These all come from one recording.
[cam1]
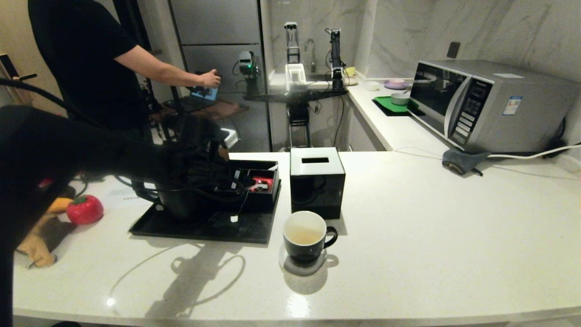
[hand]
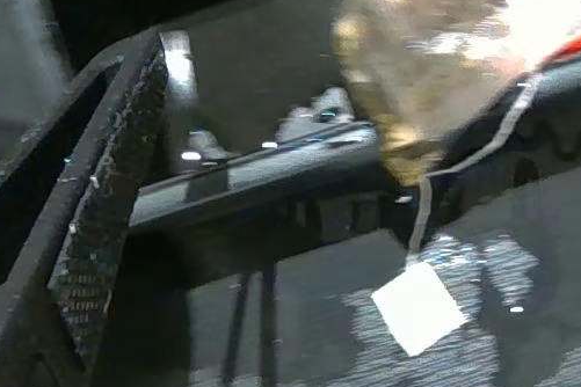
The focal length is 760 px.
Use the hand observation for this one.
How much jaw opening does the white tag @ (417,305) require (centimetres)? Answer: approx. 2.0 cm
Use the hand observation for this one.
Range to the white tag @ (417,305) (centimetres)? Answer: approx. 21.6 cm
